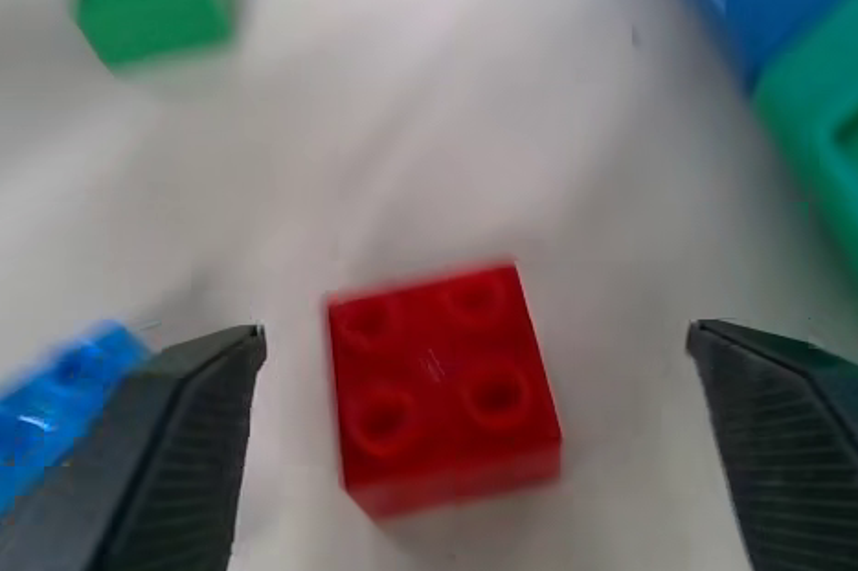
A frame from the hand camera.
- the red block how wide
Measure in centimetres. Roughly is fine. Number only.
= 3
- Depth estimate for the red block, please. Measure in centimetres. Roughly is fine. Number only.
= 11
